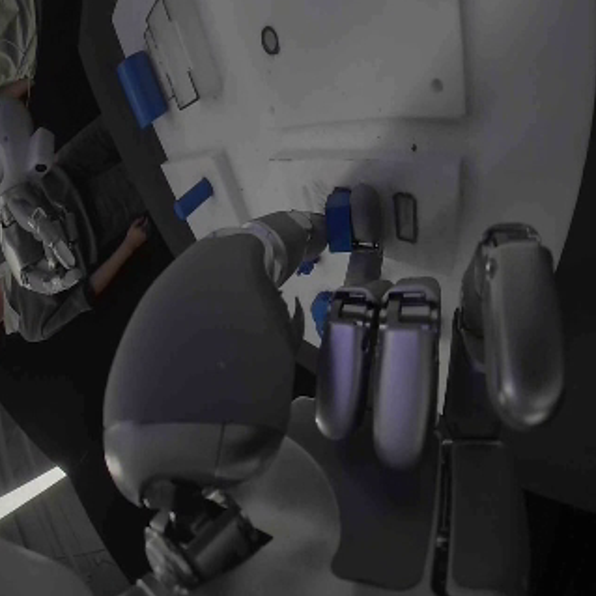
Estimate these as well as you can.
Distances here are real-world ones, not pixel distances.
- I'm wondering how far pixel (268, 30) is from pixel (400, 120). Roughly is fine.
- The straight-line distance between pixel (400, 120) and pixel (268, 30) is 75 mm.
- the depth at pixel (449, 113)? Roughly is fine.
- Pixel (449, 113) has a depth from the camera of 72 mm.
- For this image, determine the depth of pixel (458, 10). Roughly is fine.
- Seen from the camera, pixel (458, 10) lies at a depth of 48 mm.
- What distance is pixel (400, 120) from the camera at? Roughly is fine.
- From the viewpoint of this photo, pixel (400, 120) is 94 mm away.
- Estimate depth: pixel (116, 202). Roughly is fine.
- The distance from the camera to pixel (116, 202) is 704 mm.
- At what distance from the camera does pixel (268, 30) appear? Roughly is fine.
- Pixel (268, 30) has a depth from the camera of 95 mm.
